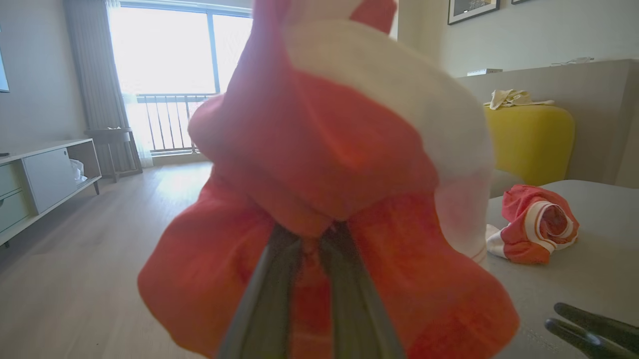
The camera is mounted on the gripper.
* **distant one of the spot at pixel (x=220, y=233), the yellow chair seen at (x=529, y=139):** yellow chair seen at (x=529, y=139)
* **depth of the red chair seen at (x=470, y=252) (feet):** Not found.
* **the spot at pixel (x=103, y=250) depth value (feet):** 4.0
